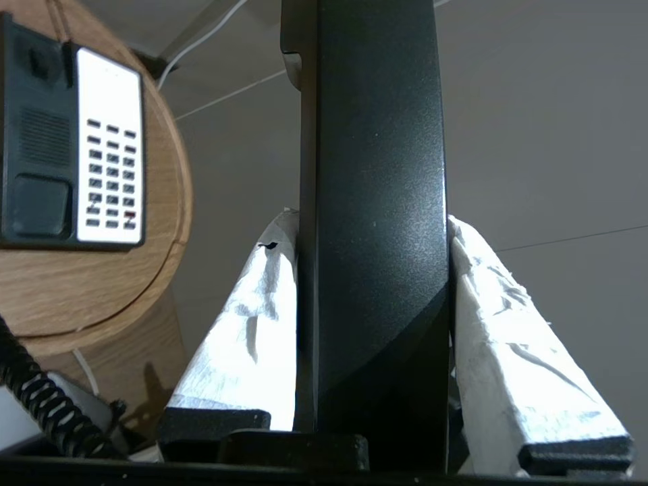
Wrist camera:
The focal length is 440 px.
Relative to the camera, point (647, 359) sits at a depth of 0.723 meters.
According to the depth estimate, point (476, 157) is 0.844 meters from the camera.
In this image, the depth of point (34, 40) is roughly 0.432 meters.
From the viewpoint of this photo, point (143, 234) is 0.511 meters away.
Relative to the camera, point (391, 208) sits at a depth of 0.097 meters.
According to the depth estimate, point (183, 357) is 1.272 meters from the camera.
